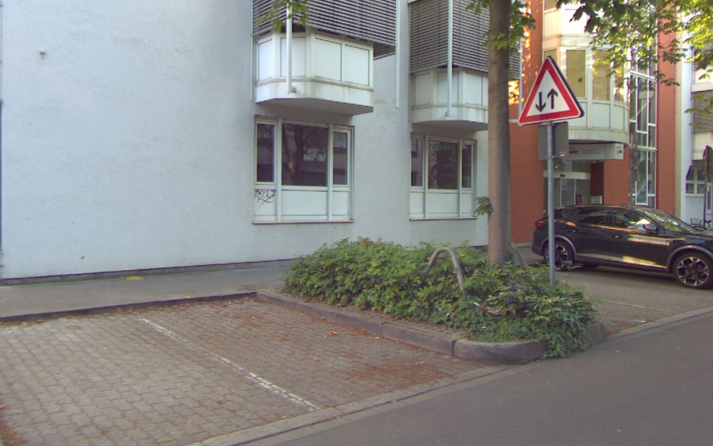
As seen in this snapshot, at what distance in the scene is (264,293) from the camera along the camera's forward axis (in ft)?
27.6

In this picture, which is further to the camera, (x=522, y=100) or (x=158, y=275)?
(x=158, y=275)

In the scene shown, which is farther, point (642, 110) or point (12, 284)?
point (642, 110)

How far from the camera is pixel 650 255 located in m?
12.2

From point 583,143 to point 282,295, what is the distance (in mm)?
14879

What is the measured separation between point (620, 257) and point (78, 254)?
1082 centimetres

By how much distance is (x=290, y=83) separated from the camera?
1063cm

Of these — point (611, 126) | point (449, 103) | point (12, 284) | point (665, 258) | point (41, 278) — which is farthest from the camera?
point (611, 126)

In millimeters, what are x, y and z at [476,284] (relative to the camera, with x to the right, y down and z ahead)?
(1359, 679, 6703)

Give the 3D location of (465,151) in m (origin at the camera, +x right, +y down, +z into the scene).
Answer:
(3.07, -1.97, 16.48)

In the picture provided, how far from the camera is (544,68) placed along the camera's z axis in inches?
276

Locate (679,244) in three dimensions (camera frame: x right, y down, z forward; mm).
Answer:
(6355, 390, 12020)

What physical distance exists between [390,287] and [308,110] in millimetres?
6158

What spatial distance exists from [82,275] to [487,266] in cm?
641

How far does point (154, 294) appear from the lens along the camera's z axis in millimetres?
7718

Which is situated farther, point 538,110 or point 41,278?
point 41,278

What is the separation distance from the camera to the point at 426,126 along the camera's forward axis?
48.8 ft

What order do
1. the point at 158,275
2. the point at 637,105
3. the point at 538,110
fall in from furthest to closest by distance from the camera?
the point at 637,105 → the point at 158,275 → the point at 538,110

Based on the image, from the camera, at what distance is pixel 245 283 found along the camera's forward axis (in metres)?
8.89

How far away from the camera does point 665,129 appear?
85.5 feet

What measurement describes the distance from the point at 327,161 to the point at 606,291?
5999 millimetres

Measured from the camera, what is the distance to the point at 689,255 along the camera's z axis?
460 inches

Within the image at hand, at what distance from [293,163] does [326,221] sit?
11.9 ft
